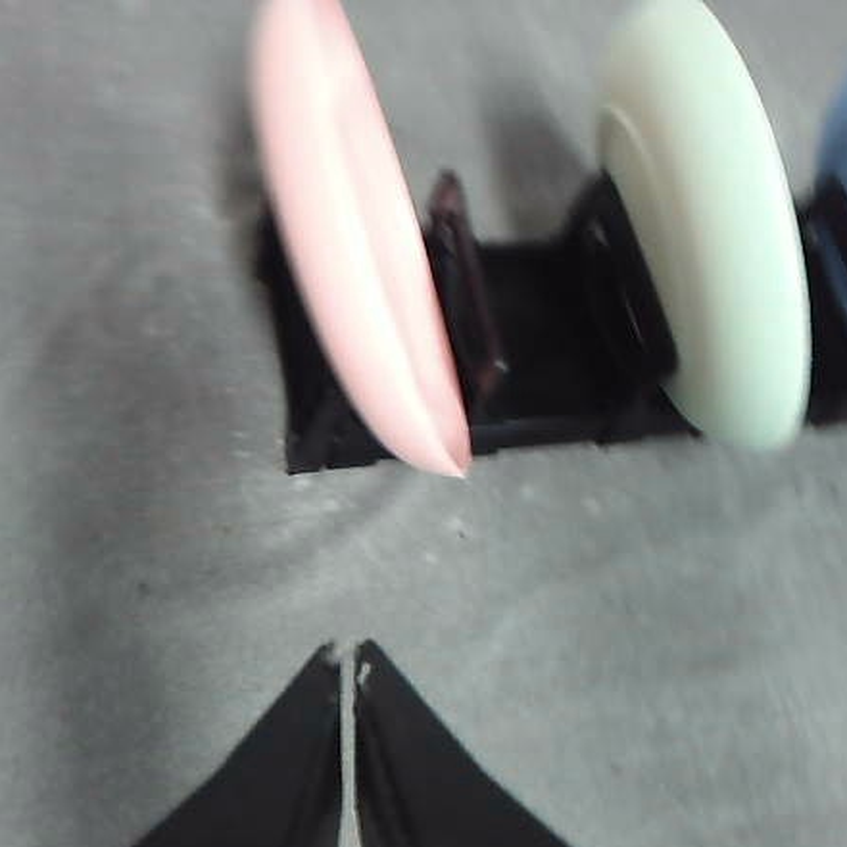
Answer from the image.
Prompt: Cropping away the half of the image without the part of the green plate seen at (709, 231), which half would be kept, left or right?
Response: right

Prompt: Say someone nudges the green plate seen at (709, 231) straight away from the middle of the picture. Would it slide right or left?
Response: right

